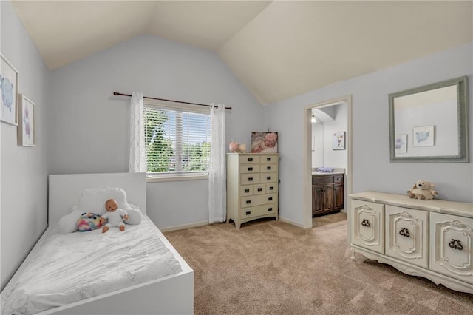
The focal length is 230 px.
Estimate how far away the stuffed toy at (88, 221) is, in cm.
227.3
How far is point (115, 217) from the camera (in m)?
2.363
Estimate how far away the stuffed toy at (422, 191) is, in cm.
230.7
